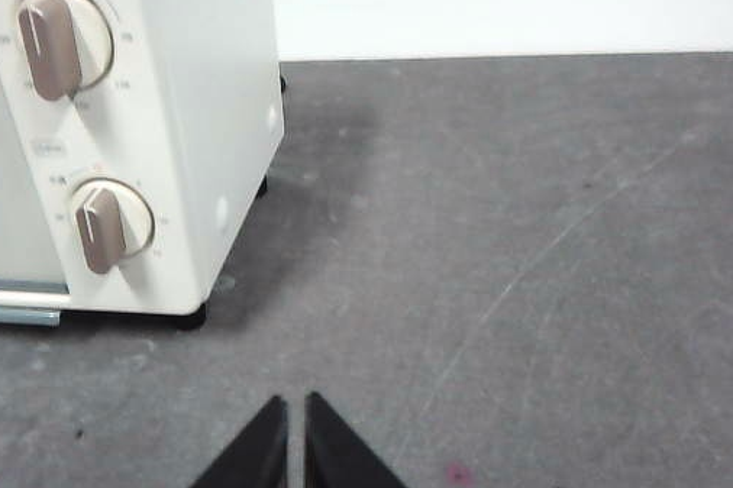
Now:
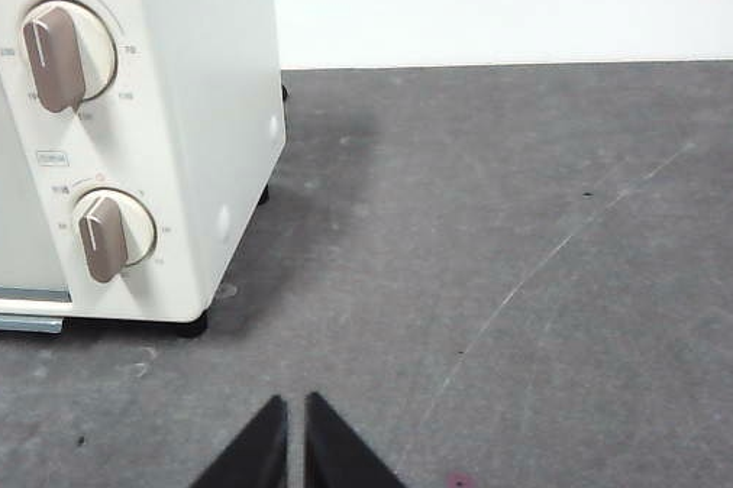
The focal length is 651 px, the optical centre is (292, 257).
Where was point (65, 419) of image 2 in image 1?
[64, 412]
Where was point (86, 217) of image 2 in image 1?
[83, 209]
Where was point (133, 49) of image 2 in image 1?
[130, 37]
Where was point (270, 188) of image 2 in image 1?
[268, 180]
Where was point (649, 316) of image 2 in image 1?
[649, 308]
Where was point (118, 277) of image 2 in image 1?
[115, 268]
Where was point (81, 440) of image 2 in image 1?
[80, 433]
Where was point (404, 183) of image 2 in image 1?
[404, 174]
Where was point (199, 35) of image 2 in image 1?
[197, 24]
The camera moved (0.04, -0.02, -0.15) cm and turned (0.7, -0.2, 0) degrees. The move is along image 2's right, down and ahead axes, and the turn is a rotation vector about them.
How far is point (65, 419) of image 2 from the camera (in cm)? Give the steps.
In image 1: (64, 412)
Lens distortion: small
Without the rotation = (64, 412) rotated by (-0.7, 0.2, 0) degrees = (66, 420)
Disparity in x = 66 - 65 = 1 px, too small to triangulate
Depth by eye: about 29.2 cm
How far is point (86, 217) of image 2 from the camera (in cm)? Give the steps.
In image 1: (83, 209)
Lens distortion: small
Without the rotation = (83, 209) rotated by (-0.7, 0.2, 0) degrees = (86, 217)
Disparity in x = 86 - 86 = 0 px, too small to triangulate
Depth by eye: about 25.8 cm
